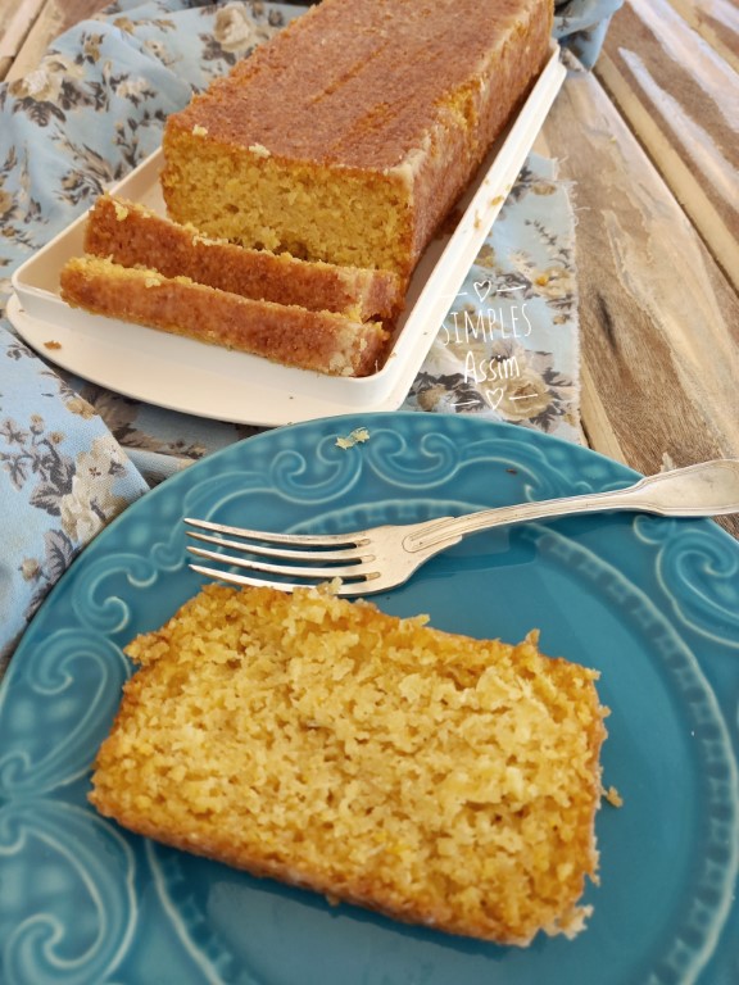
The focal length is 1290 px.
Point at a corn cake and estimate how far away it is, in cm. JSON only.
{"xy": [363, 758], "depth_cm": 32.3}
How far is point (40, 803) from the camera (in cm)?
32.3
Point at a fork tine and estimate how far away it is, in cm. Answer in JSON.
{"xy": [282, 536], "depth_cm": 37.4}
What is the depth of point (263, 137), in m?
0.475
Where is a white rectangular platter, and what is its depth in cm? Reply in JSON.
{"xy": [246, 373], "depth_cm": 43.7}
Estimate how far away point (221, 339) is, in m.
0.432
